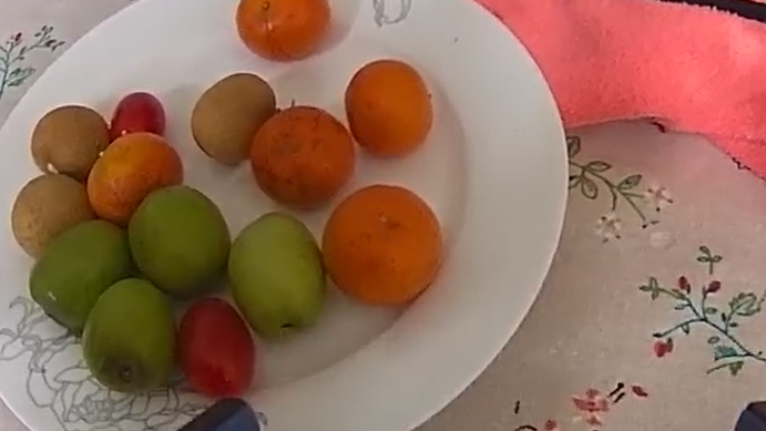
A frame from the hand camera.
### Say which is nearer to the lens: the white plate or the towel. Tell me briefly.
That's the white plate.

### Need depth of the red fruit at <214, 335> from the camera. Tell me briefly.
The camera is 0.21 meters from the red fruit at <214, 335>.

### the orange at <380, 239> how wide
Tell me briefly.
Best guess: 0.03 meters.

